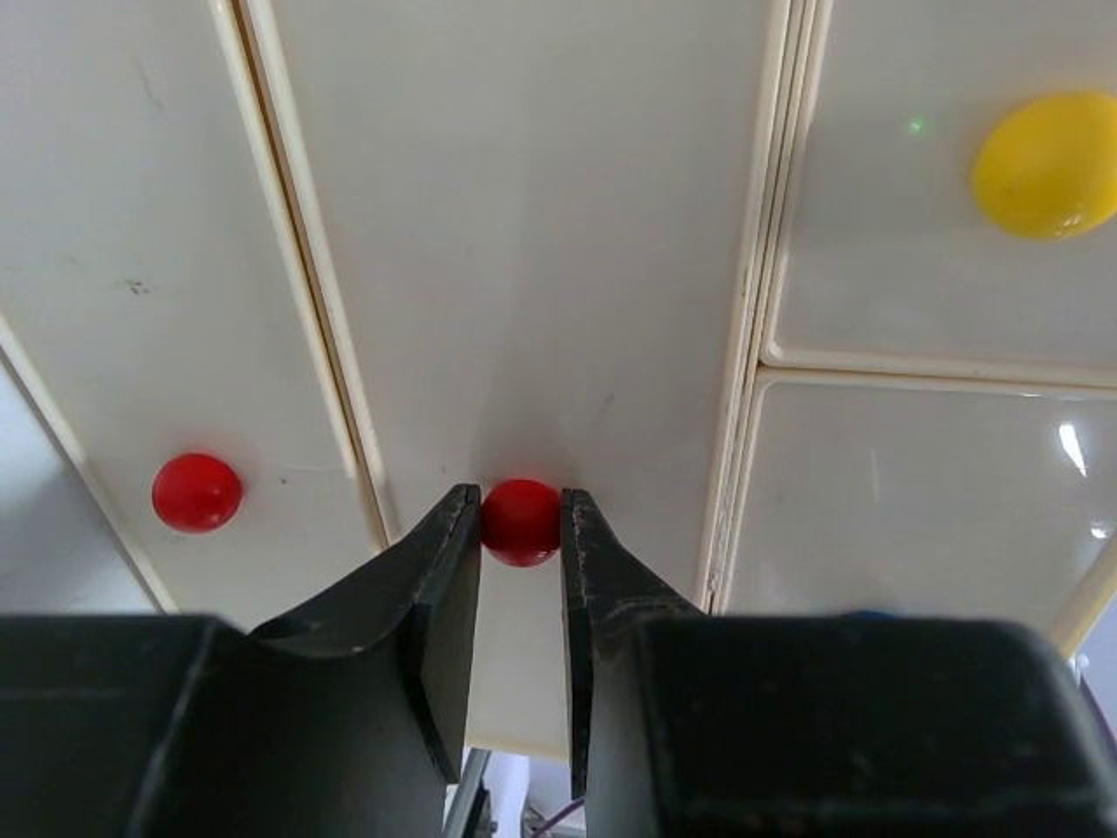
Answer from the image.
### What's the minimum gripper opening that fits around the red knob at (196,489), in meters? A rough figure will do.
0.02 m

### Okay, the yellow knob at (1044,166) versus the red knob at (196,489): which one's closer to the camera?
the yellow knob

